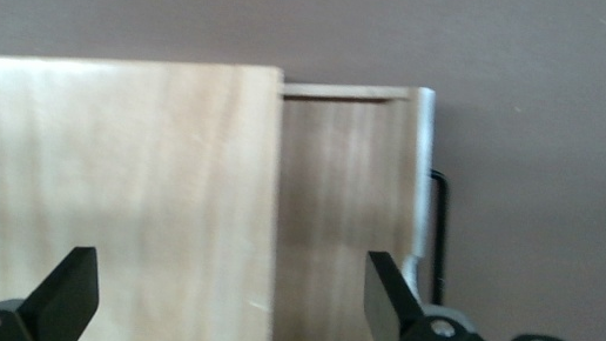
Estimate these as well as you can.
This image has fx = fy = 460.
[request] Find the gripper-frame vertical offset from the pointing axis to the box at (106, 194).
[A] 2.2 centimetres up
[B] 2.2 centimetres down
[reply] [B]
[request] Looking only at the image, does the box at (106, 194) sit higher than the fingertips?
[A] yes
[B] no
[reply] [A]
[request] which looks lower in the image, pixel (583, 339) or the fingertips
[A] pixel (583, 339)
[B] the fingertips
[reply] [A]
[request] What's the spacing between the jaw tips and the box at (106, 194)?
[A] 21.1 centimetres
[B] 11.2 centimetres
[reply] [A]
